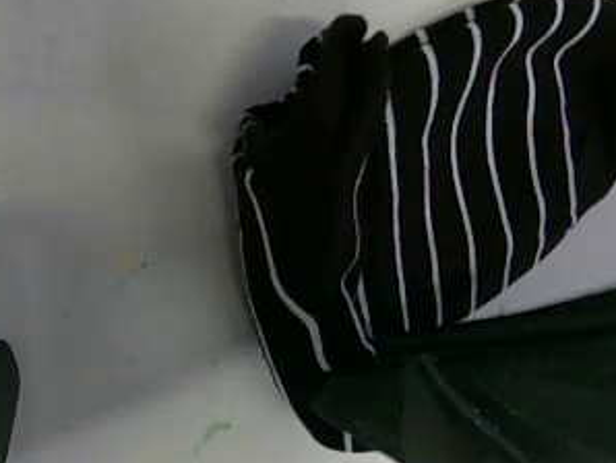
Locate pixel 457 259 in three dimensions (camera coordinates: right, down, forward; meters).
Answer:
(0.036, 0.007, 0.202)

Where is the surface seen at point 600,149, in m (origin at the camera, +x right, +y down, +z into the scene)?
(0.077, -0.021, 0.222)

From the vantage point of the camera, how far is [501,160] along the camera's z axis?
0.666 feet

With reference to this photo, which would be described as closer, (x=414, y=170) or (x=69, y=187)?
(x=69, y=187)

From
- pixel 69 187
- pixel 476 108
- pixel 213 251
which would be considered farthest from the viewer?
pixel 476 108

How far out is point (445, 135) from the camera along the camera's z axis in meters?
0.191

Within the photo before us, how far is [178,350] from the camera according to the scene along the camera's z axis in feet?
0.562

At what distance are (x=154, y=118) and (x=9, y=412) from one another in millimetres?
60

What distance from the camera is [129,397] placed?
16.8cm

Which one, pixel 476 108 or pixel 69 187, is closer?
pixel 69 187

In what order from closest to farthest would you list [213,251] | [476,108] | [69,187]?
1. [69,187]
2. [213,251]
3. [476,108]

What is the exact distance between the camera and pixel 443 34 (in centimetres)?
18.3

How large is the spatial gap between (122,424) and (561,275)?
0.140m

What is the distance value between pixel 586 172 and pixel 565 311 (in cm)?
6.2

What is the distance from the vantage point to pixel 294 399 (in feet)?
0.596

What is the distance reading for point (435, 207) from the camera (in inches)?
7.64

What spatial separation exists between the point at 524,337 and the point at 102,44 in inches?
3.94

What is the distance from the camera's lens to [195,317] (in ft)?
0.561

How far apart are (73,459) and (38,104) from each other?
2.94 inches

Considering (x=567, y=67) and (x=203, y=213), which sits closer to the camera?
(x=203, y=213)

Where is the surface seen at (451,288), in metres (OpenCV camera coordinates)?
(0.035, 0.014, 0.203)

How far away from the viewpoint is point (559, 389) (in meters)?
0.159

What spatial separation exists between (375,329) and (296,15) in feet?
0.239
